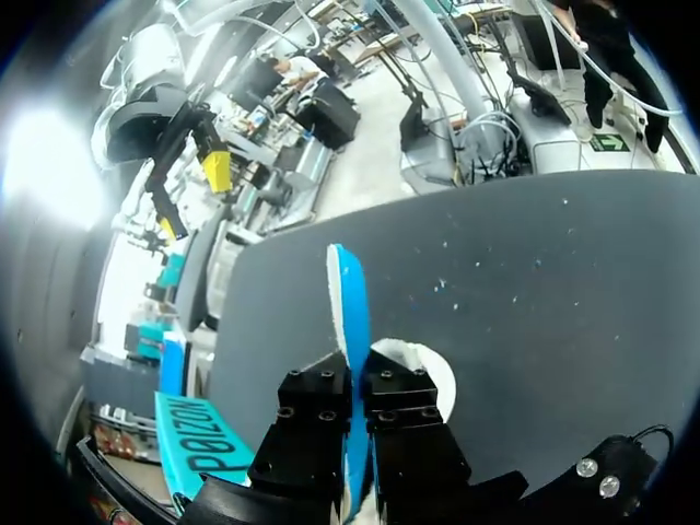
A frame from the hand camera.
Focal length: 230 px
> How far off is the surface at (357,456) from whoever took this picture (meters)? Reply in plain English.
The surface at (357,456) has a depth from the camera of 0.092 meters.
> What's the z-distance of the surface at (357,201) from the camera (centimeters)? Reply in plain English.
From the viewpoint of this photo, the surface at (357,201) is 151.5 centimeters away.
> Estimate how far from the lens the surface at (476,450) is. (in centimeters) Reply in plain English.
The surface at (476,450) sits 11.8 centimeters from the camera.
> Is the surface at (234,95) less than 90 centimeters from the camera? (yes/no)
no
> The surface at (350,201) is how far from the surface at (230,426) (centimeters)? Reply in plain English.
The surface at (230,426) and the surface at (350,201) are 147.2 centimeters apart.
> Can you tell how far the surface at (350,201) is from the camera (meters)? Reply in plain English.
Along the camera's viewing axis, the surface at (350,201) is 1.563 meters out.
